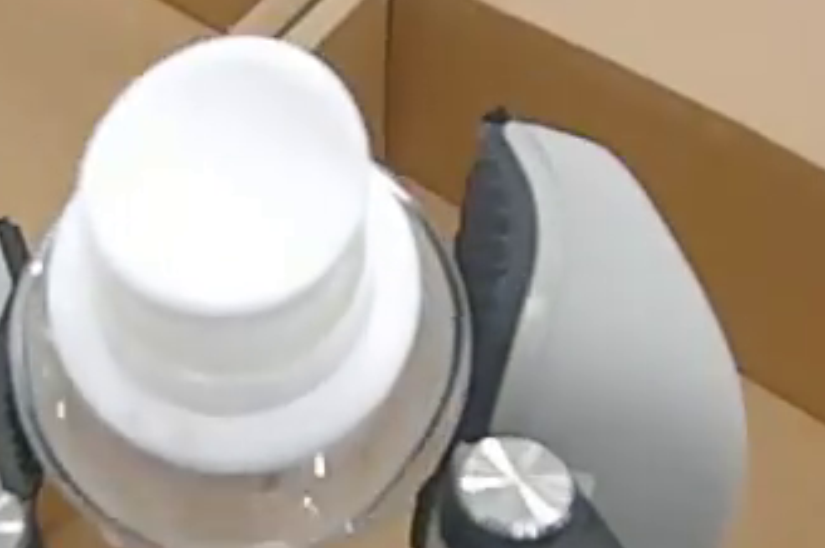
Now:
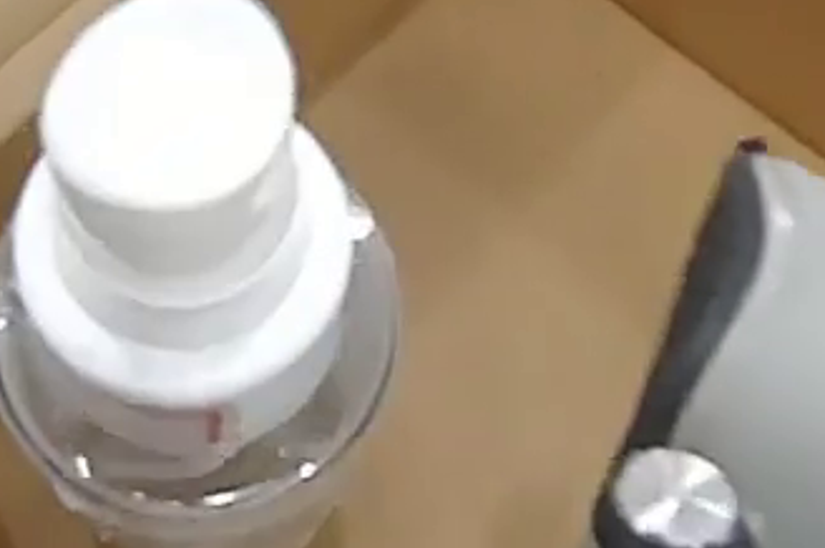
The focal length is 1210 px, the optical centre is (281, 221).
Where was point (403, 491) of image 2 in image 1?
out of view
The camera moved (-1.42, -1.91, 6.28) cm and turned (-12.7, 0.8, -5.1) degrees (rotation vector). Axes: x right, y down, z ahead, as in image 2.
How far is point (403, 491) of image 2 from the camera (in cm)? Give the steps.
In image 1: out of view, so can't triangulate
Depth ≈ 19.4 cm
